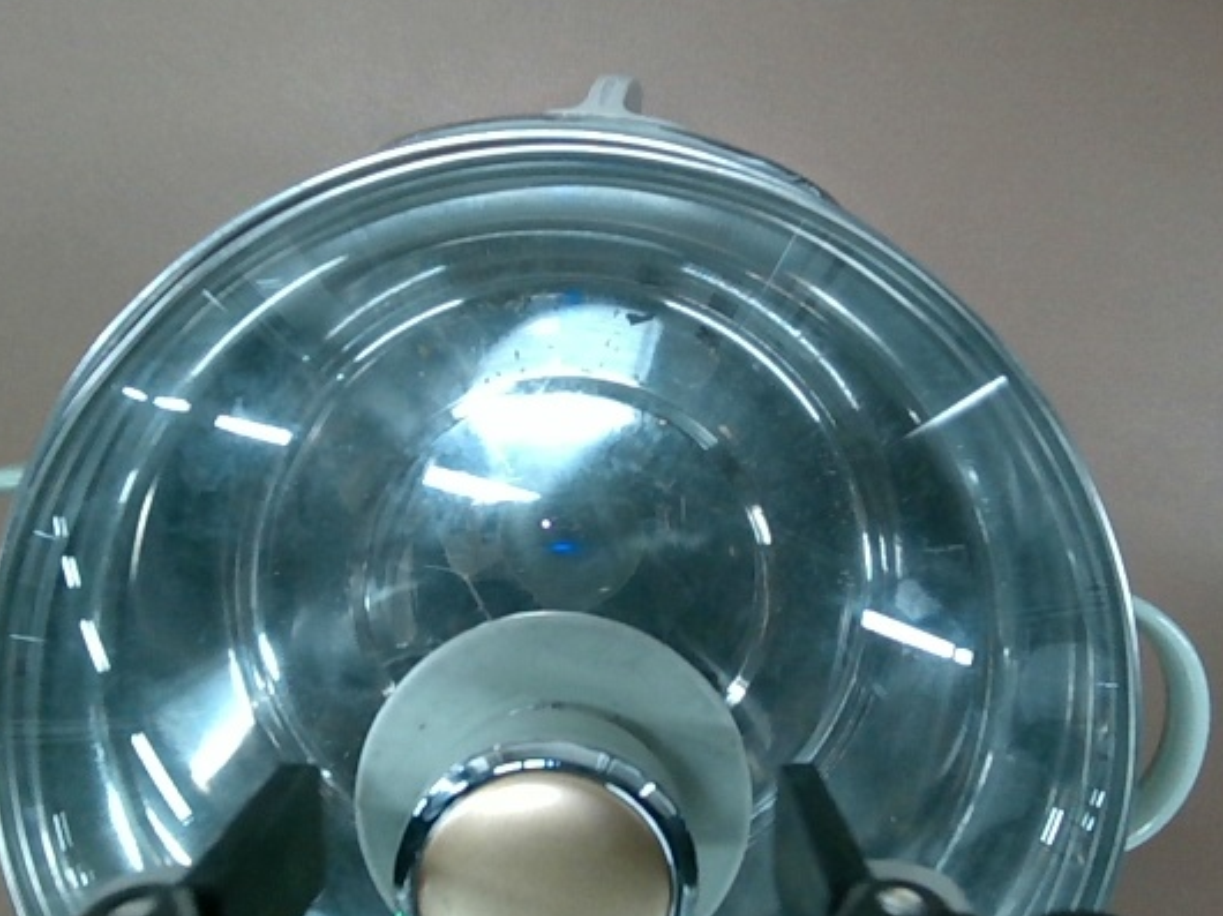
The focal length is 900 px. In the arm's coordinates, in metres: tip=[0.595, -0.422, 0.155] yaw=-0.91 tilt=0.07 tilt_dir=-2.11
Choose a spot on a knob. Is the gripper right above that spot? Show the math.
Knob: pixel (548, 882)
Going straight down, the gripper lands at: (548, 793)
Offset right in the image ≈ 0.001 m
Offset up in the image ≈ 0.005 m (as if seen from straight overhead; perspective puts the point's pixel below the landing spot)
Image right, in the arm's axes = (cos(yaw), sin(yaw)) = (cos(-0.91), sin(-0.91)) = (0.614, -0.790)
Image up, in the arm's axes = (-sin(yaw), cos(yaw)) = (0.790, 0.614)
Move = offset right * image right + offset up * image up = 0.001 * (0.614, -0.790) + 0.005 * (0.790, 0.614) = (0.005, 0.002) m
New position = tip + move = (0.595, -0.422) + (0.005, 0.002) = (0.600, -0.420) m
Length of the move = sqrt(0.005^2 + 0.002^2) = 0.005 m
Lined up (within 0.02 m)? 0.005 < 0.02, so yes
